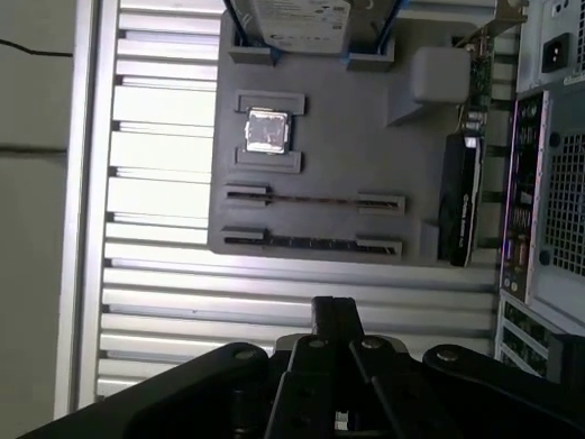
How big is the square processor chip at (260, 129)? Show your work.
Actual span ≈ 3.6 cm
Edge pixels: (244, 128), (289, 133)
Span in pixels = √((289 − 244)² + (133 − 128)²) = 45 px
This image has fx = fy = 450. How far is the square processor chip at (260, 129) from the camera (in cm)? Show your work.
Distance from the camera = focal length × actual span ÷ span in pixels = 450 × 3.6 ÷ 45 = 36.0 cm
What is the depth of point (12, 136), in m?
1.164
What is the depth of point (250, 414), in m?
0.102
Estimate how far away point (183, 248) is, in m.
0.379
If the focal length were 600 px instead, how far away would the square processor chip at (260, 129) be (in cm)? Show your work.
Distance from the camera = focal length × actual span ÷ span in pixels = 600 × 3.6 ÷ 45 = 48.0 cm
